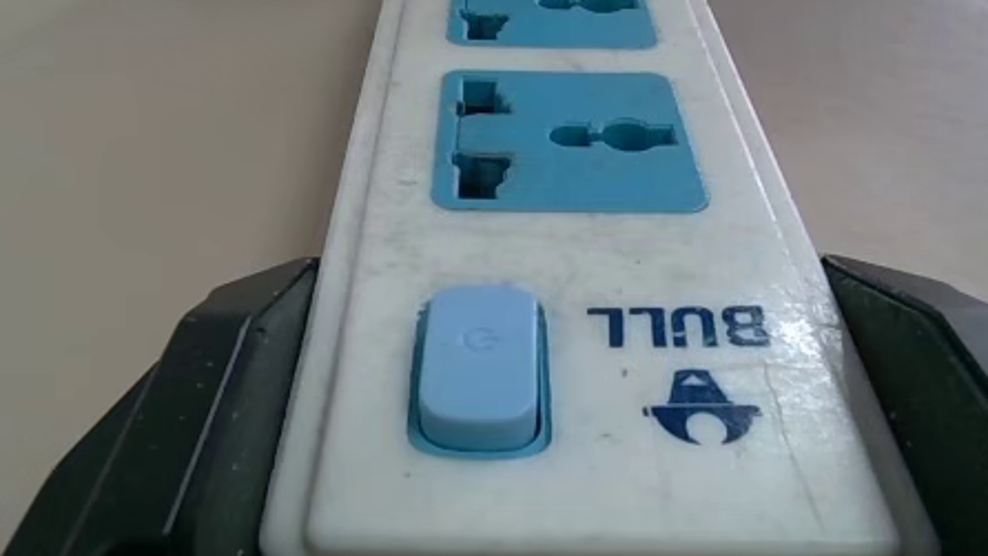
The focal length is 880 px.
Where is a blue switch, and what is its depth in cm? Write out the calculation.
Location: (481, 368)
Edges: (410, 371), (548, 371)
Size in pixels = 548 - 410 = 138 px
Physical size ≈ 1.3 cm
Depth = focal length · physical size / size in pixels = 880 · 1.3 / 138 = 8.3 cm
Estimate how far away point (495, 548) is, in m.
0.070
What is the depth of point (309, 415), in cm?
8.0
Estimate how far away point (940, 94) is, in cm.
19.8
